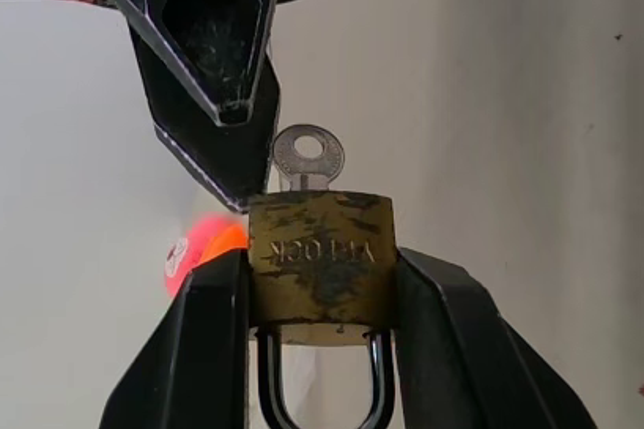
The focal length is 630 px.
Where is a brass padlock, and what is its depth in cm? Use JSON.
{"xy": [322, 243], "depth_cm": 9.7}
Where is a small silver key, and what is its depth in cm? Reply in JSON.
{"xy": [304, 172], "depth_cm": 11.4}
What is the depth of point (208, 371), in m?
0.070
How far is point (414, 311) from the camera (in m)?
0.091
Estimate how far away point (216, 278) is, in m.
0.091
